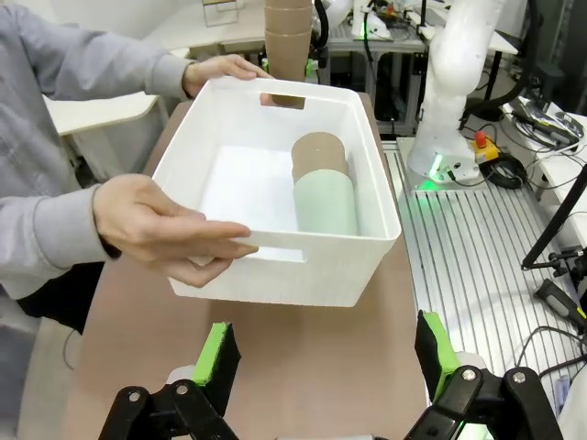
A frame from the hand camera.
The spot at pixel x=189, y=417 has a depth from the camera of 7.9 cm.
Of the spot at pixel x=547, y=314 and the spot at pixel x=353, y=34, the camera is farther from the spot at pixel x=353, y=34.
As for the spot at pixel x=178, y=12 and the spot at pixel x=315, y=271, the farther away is the spot at pixel x=178, y=12.
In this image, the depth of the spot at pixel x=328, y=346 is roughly 49.3 cm.
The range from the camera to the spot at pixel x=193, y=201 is 45.1 cm.
